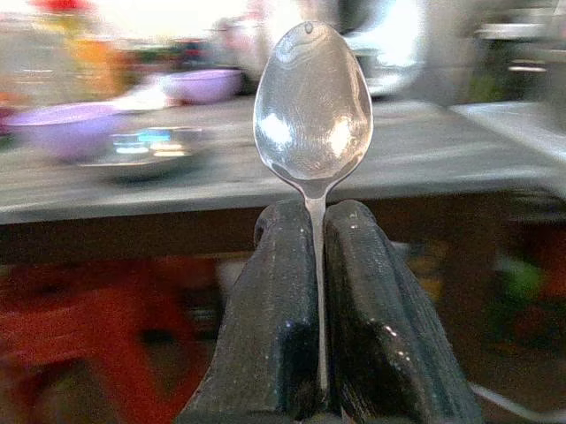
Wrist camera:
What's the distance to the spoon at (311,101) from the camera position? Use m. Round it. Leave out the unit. 0.12
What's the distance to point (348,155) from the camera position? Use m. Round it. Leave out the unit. 0.12
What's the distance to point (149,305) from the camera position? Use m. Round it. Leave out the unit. 0.94
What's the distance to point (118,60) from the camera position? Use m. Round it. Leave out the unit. 0.86
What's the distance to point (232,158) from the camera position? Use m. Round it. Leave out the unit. 0.50
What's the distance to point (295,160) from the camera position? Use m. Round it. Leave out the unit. 0.12
